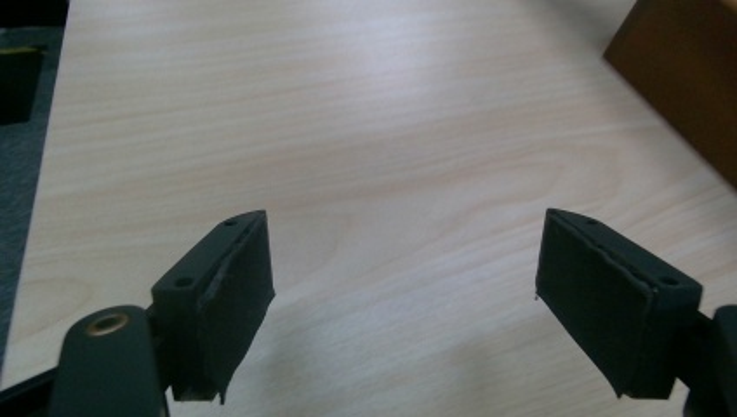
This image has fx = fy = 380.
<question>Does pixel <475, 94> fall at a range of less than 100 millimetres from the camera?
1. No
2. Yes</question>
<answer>1. No</answer>
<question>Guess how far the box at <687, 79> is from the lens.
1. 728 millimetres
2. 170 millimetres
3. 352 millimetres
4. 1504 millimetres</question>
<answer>2. 170 millimetres</answer>
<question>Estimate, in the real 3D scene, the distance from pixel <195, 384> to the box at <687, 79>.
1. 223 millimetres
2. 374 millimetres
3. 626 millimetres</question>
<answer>1. 223 millimetres</answer>
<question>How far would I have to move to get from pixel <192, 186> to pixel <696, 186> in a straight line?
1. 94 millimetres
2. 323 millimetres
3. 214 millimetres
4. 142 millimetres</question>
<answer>3. 214 millimetres</answer>
